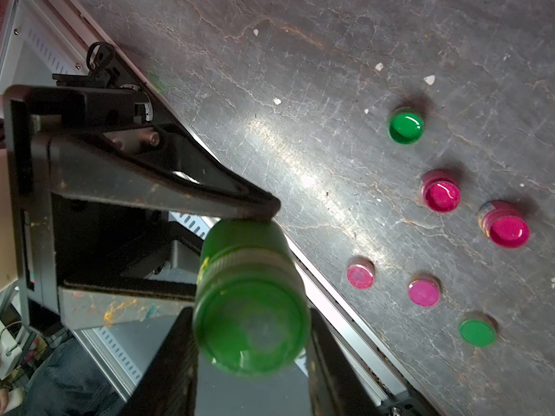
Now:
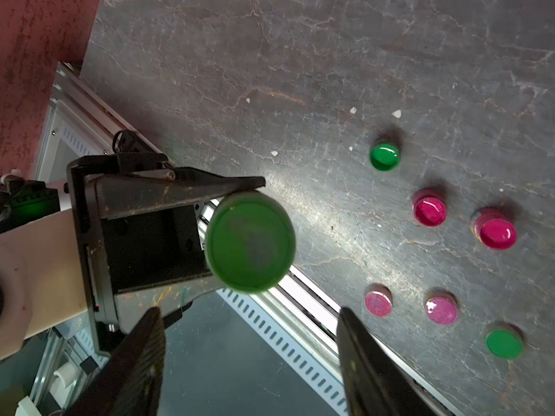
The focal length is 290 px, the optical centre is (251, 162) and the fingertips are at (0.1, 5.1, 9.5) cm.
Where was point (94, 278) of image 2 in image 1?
[31, 252]
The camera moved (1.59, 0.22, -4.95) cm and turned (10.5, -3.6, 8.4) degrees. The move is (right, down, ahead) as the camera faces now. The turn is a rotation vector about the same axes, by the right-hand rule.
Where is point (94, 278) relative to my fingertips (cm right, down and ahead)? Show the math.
In image 1: (31, 252)
Lens distortion: small
With the camera's turn undone = (31, 252) rotated by (-10.5, 3.6, -8.4) degrees = (61, 341)
Disparity in y = 341 − 278 = 63 px
Pixels from centre = 341 − 162 = 179 px
Depth = (focal length × move down − pixels from centre × move ahead) / disparity = (290 × 0.22 − 179 × (-4.95)) / 63 = (63.8 − (-886.05)) / 63 = 949.85 / 63 = 15.1 cm
Right of the camera ≈ -8.2 cm
Down from the camera ≈ 5.7 cm
Offset = (right, down, depth) − fingertips = (-8.2, 5.7, 15.1) − (0.1, 5.1, 9.5) = (-8.3, 0.6, 5.6) cm
Between the fingers? no
